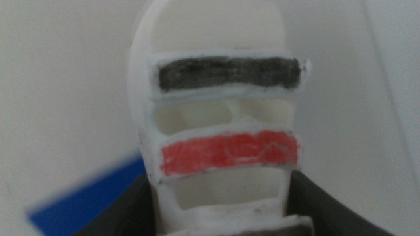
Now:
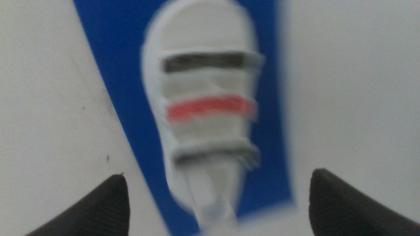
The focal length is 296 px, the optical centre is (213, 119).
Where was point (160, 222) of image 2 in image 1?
out of view
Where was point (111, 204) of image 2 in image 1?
on the gripper
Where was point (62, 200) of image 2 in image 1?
out of view
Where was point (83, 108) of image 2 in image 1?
out of view
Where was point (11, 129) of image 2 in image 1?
out of view
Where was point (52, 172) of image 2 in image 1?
out of view
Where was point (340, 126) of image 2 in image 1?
out of view
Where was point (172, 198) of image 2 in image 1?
out of view
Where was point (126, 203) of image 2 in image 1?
on the gripper
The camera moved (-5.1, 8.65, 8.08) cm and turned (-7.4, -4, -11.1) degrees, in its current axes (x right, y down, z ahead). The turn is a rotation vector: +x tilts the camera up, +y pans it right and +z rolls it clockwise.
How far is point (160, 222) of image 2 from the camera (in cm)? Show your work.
In image 1: out of view, so can't triangulate
Estimated depth ≈ 22.0 cm
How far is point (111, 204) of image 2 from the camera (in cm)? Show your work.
In image 1: it moves with the camera, so can't triangulate
Estimated depth ≈ 9.8 cm
